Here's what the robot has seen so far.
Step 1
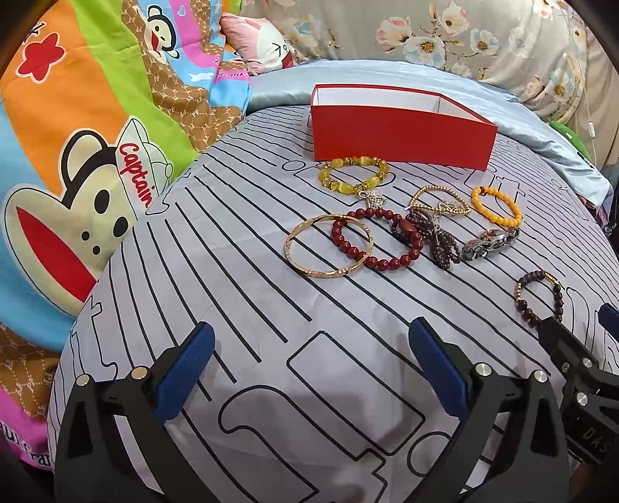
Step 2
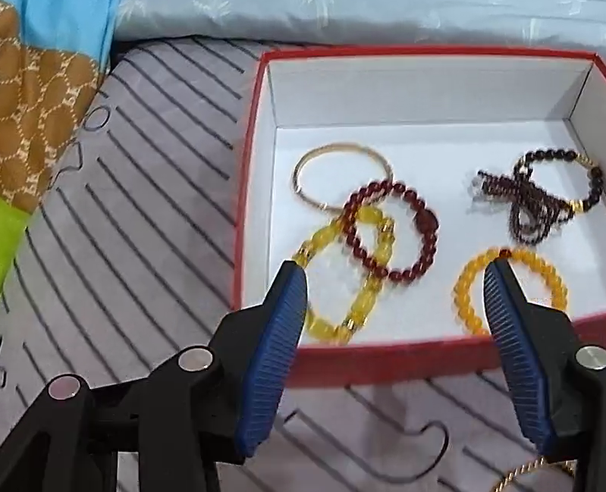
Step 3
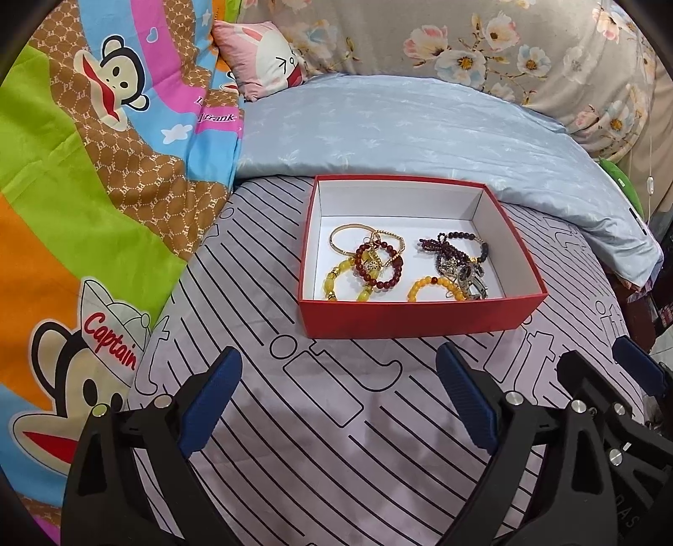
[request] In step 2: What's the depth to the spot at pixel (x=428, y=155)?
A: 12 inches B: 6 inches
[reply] A
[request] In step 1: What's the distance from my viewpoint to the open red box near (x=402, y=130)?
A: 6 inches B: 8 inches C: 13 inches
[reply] B
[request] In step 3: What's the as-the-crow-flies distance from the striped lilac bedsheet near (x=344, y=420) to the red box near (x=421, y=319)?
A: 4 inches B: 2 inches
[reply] A
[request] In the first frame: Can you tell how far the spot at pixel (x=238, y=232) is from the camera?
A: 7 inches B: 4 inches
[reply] A
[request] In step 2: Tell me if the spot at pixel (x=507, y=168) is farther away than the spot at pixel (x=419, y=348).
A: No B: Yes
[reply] B
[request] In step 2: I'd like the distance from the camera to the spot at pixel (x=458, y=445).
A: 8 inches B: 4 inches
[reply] A
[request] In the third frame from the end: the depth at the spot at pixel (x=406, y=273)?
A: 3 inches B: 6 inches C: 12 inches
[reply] B
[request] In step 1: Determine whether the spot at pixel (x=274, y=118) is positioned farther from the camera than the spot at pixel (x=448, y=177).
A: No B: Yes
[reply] B
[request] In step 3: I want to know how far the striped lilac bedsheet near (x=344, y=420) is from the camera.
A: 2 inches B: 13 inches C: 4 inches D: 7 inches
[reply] D
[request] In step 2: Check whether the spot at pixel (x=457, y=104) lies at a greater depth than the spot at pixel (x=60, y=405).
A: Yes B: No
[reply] A
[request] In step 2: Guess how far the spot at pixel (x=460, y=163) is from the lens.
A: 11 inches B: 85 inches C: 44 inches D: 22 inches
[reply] A
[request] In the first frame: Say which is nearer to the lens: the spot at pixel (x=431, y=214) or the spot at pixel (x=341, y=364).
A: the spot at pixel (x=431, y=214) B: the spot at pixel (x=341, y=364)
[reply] B
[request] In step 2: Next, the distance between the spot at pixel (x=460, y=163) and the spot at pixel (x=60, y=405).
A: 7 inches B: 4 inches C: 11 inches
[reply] C
